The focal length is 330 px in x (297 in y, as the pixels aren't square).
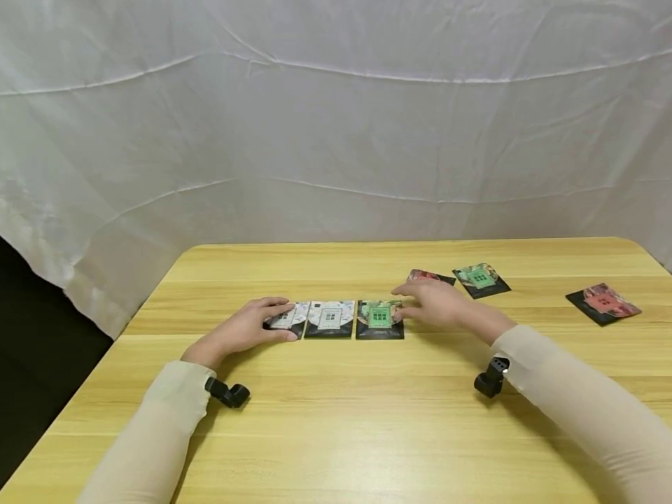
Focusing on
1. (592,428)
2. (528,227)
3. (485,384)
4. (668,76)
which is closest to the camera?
(592,428)

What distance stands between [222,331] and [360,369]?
8.33 inches

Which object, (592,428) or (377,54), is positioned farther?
(377,54)

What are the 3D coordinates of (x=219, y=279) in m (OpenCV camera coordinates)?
(-0.236, 0.062, 0.716)

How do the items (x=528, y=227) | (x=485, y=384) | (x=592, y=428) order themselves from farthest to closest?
(x=528, y=227)
(x=485, y=384)
(x=592, y=428)

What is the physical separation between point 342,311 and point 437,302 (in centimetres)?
19.0

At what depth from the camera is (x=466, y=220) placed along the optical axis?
0.71 meters

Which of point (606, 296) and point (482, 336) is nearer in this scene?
point (482, 336)

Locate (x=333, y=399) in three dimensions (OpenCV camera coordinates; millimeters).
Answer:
(-3, 230, 474)

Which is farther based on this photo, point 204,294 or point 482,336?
point 204,294

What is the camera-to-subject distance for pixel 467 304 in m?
0.45

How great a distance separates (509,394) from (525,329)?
130 mm

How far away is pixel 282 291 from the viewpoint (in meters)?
0.67

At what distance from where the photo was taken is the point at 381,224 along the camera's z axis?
74.7 cm

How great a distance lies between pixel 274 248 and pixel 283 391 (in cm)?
36.8

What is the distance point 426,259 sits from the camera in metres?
0.70

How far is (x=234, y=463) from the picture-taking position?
0.42 meters

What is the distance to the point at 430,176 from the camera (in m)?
0.64

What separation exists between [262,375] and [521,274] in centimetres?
51.3

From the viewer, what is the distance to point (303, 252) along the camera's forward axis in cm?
75.2

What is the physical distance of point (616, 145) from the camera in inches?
21.26

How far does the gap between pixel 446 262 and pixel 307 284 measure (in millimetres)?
294

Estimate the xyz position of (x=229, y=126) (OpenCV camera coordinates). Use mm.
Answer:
(-190, -250, 630)
